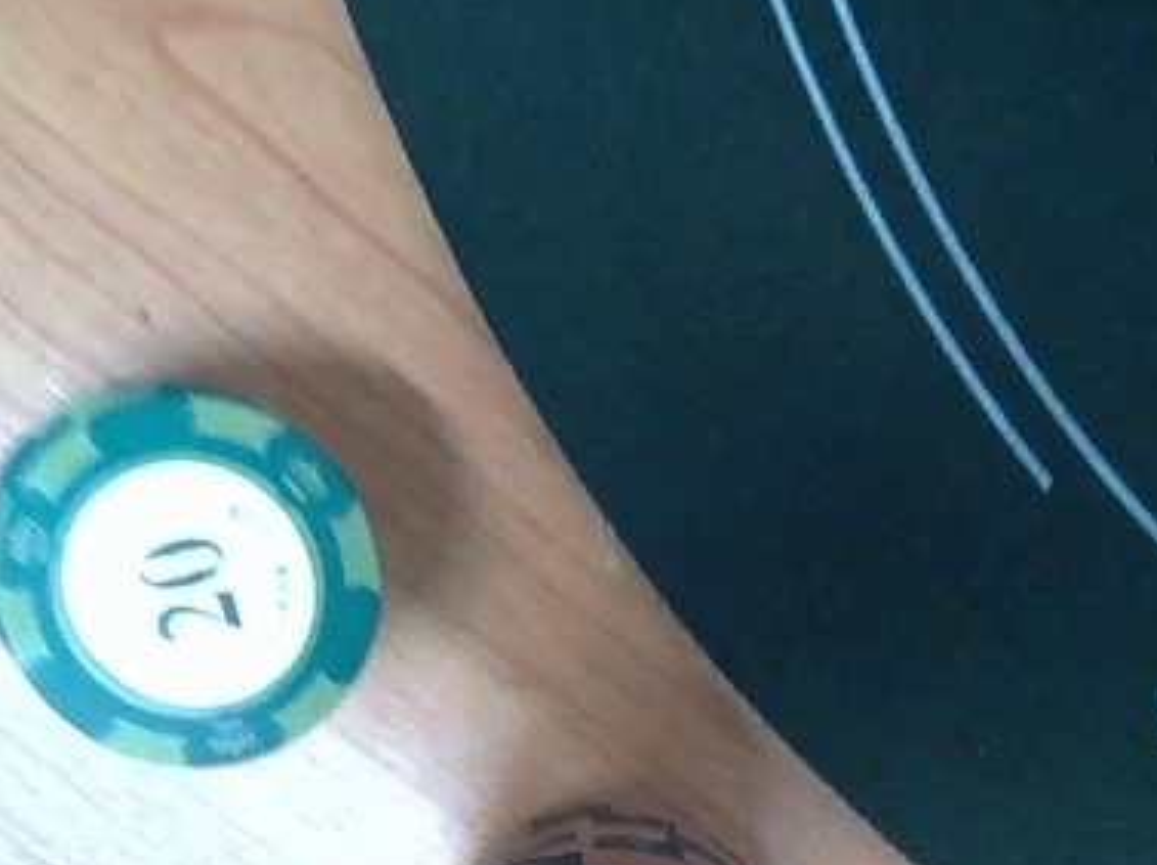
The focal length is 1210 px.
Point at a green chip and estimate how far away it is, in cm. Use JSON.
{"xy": [179, 568], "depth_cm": 12.6}
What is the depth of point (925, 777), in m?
0.16
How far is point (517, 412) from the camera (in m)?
0.15
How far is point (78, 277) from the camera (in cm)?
14.1
